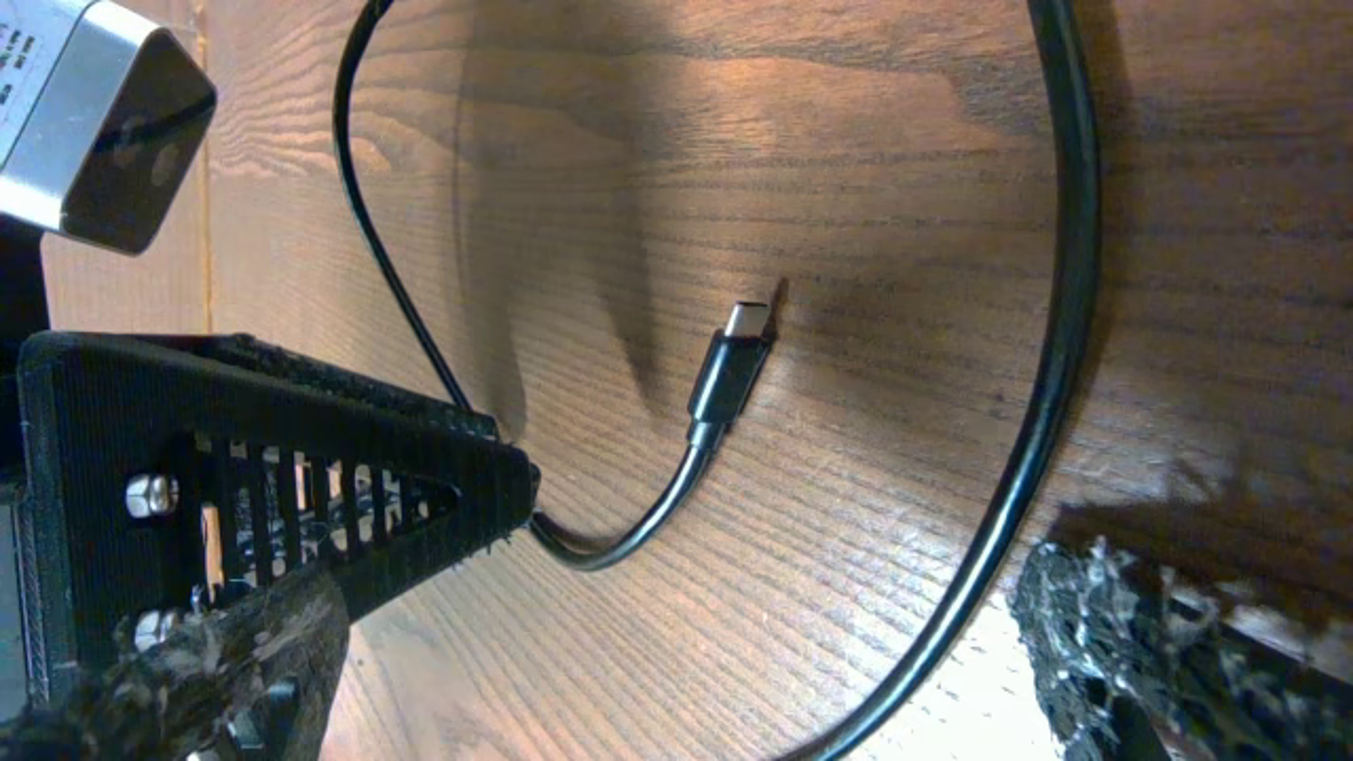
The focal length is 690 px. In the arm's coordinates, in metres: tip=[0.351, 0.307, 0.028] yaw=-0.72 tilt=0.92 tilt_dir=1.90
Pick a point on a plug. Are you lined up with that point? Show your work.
Plug: pixel (736, 362)
Spot straight below the gripper: (842, 571)
Gap right in the image ≈ -0.020 m
Gap up in the image ≈ 0.037 m
Image right, in the arm's axes = (cos(yaw), sin(yaw)) = (cos(-0.72), sin(-0.72)) = (0.752, -0.659)
Image up, in the arm's axes = (-sin(yaw), cos(yaw)) = (0.659, 0.752)
Move = gap right × image right + gap up × image up = -0.020 × (0.752, -0.659) + 0.037 × (0.659, 0.752) = (0.009, 0.041) m
Goal = tip + move = (0.351, 0.307) + (0.009, 0.041) = (0.360, 0.348) m
Length of the move = √(0.009² + 0.041²) = 0.042 m
Lined up (within 0.02 m)? 0.042 ≥ 0.02, so no
